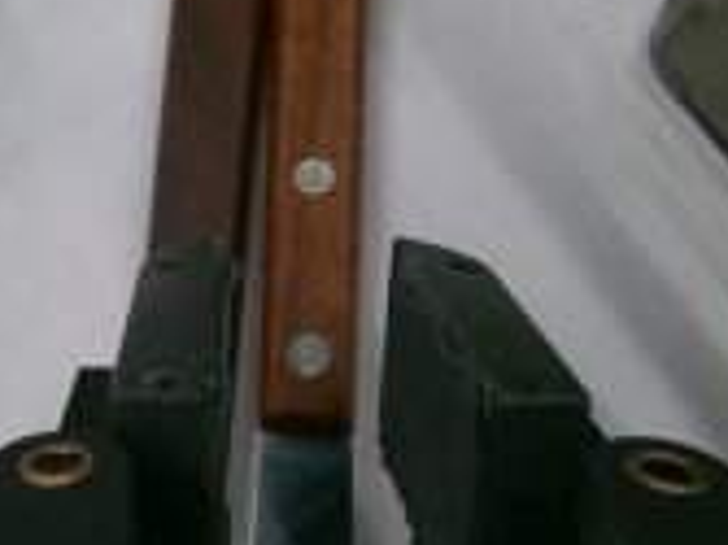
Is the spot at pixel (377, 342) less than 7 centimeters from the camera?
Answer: no
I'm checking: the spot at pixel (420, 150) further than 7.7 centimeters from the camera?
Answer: yes
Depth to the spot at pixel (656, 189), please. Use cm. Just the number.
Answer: 15.4
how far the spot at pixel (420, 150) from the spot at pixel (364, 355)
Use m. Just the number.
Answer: 0.036
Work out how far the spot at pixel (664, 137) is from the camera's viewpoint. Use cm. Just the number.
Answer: 15.8
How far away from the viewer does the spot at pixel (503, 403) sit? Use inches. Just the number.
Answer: 2.7
